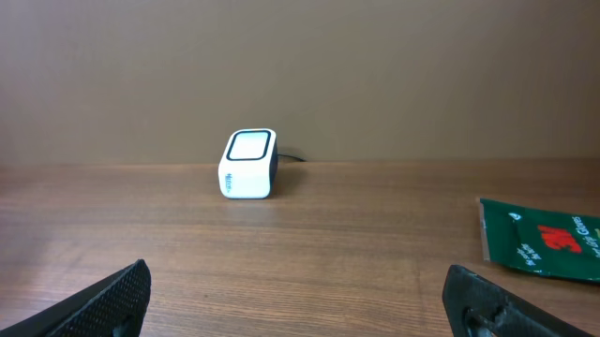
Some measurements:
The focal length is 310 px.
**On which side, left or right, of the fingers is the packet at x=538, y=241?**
right

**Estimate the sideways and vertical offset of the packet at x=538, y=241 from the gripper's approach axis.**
right by 10.9 in, down by 6.0 in

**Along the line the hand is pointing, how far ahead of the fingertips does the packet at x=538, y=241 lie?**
8.3 in

